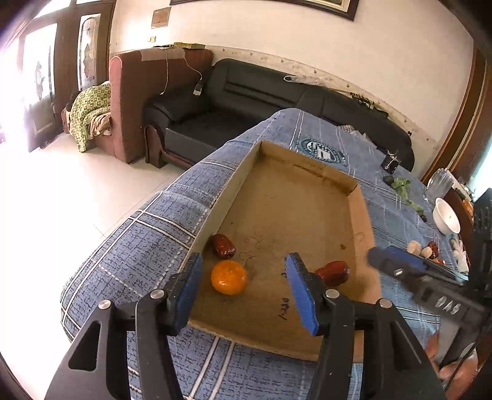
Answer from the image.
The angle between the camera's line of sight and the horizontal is 43 degrees.
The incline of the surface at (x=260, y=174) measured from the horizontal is 1 degree.
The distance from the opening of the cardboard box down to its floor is 3 cm.
